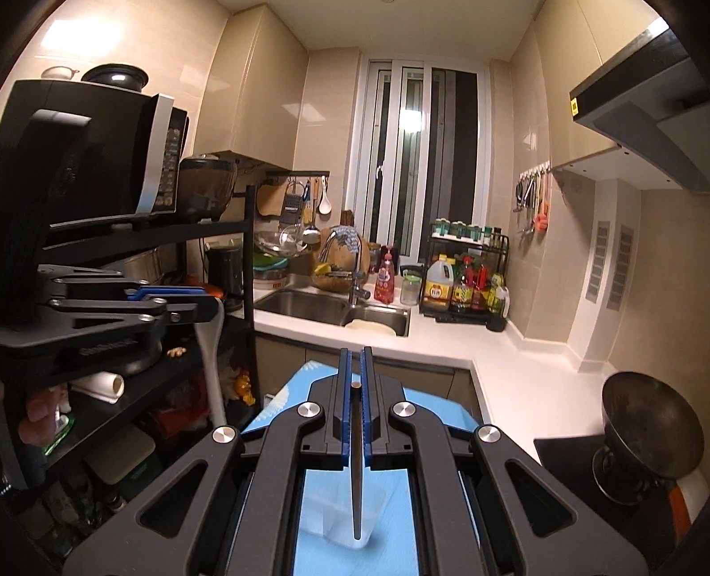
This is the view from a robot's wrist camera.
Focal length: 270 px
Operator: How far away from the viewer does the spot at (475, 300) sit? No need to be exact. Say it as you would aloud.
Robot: one hundred twenty-one centimetres
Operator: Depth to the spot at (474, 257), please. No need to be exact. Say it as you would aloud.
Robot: one hundred twenty-four centimetres
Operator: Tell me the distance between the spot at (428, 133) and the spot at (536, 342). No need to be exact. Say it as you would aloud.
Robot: one hundred nineteen centimetres
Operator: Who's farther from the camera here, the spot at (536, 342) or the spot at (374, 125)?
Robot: the spot at (374, 125)
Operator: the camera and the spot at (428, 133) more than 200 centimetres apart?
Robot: nope
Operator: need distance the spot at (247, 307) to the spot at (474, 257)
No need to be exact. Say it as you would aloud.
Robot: one hundred four centimetres
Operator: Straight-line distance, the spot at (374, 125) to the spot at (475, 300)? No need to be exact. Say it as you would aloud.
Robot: one hundred eleven centimetres
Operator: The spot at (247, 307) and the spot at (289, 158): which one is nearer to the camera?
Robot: the spot at (247, 307)
